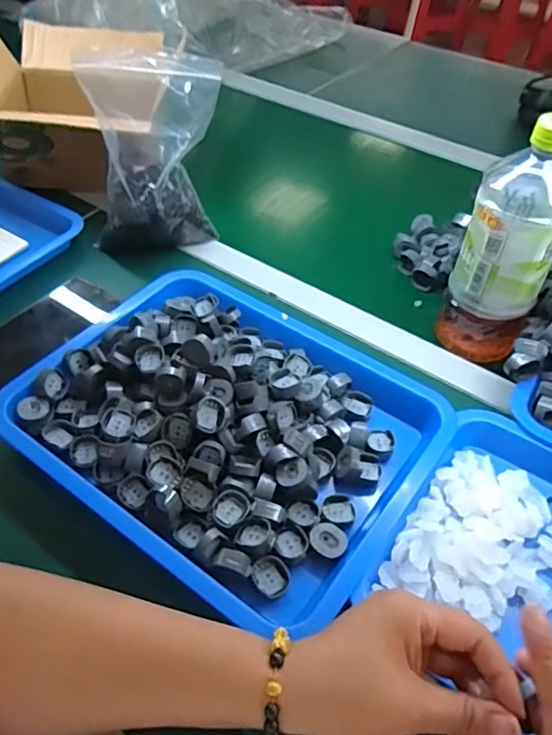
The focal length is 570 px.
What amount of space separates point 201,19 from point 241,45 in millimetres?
87

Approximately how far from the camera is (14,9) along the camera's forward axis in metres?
1.120

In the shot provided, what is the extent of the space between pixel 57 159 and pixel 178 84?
0.232 m

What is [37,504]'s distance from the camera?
0.496 m

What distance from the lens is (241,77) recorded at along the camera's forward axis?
3.363 ft

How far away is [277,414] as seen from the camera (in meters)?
0.468

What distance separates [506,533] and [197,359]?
0.278 metres

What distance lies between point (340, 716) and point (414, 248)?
530 millimetres

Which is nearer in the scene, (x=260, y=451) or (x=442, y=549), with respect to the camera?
(x=442, y=549)

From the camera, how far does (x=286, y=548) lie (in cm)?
42.1

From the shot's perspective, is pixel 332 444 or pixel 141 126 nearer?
pixel 332 444

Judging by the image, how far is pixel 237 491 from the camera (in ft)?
1.420

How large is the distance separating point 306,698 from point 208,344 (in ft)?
0.946

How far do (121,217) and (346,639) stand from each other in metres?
0.502

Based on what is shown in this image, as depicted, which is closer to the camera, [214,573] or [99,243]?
[214,573]

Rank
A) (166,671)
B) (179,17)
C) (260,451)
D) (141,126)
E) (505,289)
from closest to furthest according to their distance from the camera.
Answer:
(166,671)
(260,451)
(505,289)
(141,126)
(179,17)

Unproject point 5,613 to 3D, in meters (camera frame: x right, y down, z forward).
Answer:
(-0.155, 0.142, 0.319)

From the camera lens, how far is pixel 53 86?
2.610ft

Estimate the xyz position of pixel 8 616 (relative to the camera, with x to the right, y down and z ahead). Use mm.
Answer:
(-153, 143, 318)

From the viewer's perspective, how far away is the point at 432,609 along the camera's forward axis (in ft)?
1.004

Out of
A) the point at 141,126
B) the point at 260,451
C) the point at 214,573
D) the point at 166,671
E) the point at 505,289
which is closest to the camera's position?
the point at 166,671

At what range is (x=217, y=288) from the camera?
595mm

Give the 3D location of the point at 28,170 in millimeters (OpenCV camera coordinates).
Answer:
(-310, -246, 714)
